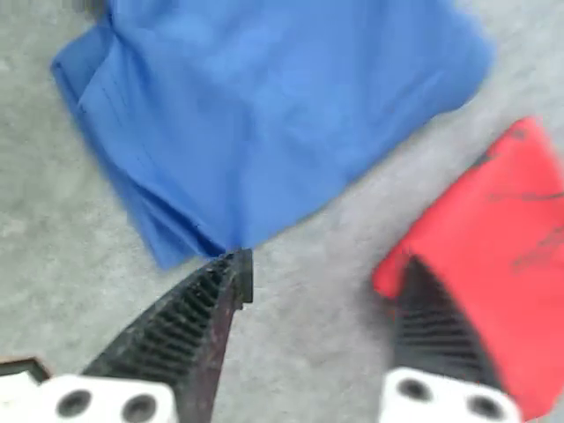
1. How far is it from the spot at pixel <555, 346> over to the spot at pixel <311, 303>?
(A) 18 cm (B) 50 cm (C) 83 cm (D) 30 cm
A
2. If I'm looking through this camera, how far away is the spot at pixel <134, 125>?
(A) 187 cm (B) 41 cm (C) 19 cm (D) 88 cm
C
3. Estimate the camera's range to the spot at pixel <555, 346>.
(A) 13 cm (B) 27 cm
B
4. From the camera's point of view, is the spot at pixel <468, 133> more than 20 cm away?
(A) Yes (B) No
A
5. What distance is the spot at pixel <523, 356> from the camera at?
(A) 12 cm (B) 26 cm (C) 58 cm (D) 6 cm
B
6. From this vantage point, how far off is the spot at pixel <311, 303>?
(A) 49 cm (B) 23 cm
B
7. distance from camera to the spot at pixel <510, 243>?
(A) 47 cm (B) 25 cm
B
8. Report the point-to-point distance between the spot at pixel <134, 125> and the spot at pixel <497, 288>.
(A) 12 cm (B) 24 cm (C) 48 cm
B
